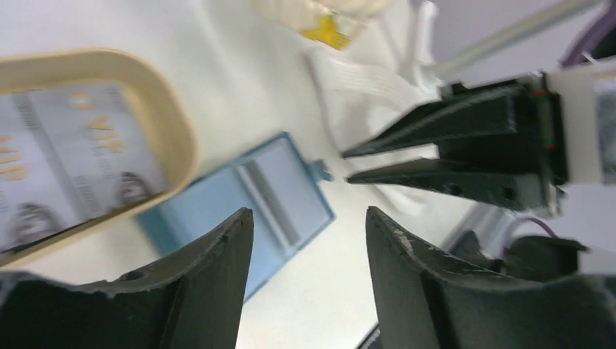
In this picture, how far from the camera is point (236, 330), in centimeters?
Roughly 11.4cm.
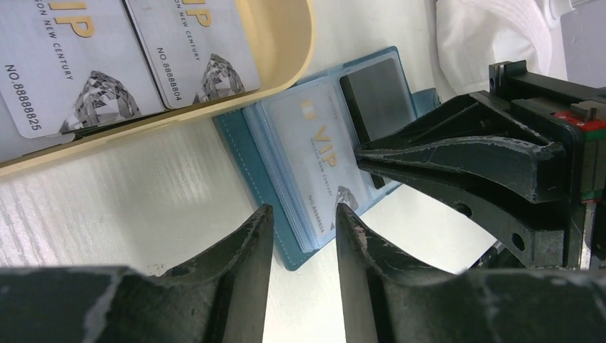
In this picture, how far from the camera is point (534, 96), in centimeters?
Roughly 14.9cm.
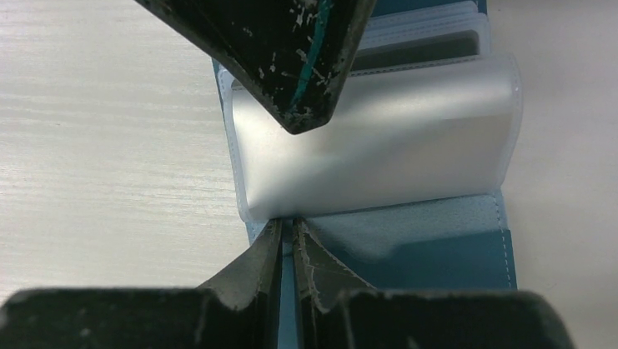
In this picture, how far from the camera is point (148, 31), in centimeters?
Roughly 14.4cm.
